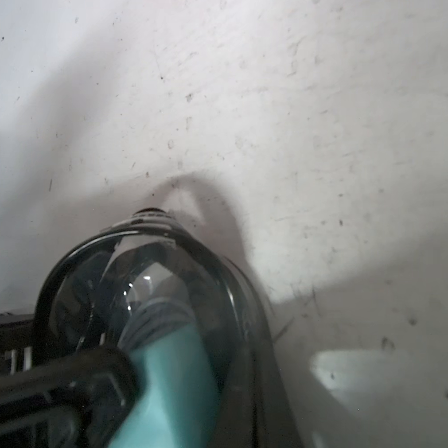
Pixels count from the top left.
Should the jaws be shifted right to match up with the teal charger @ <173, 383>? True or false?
False.

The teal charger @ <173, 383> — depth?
Seen from the camera, the teal charger @ <173, 383> lies at a depth of 0.082 metres.

